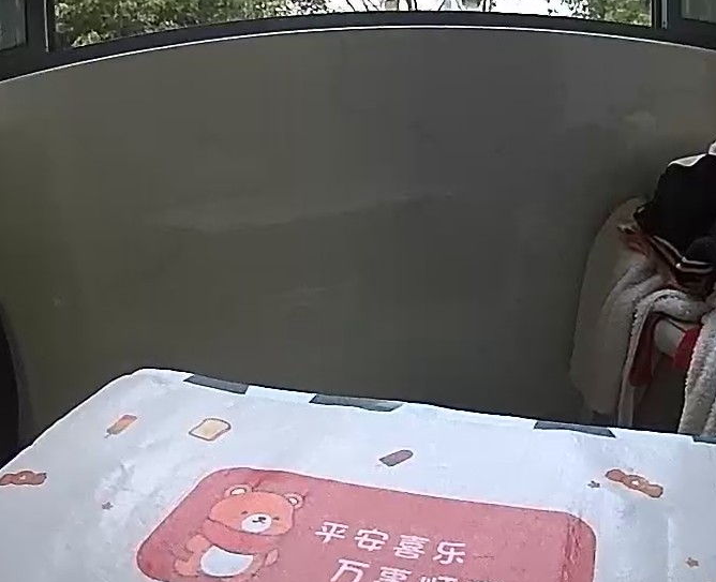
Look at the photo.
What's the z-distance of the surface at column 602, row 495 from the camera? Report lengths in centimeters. 55.5 centimeters
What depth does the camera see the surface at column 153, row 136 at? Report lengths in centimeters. 124.4 centimeters
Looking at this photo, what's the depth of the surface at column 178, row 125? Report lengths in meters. 1.247 meters
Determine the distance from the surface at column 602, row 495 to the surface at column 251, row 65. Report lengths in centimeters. 101.7 centimeters
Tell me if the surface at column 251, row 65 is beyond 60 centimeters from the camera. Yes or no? yes
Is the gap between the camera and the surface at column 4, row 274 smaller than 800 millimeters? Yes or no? no
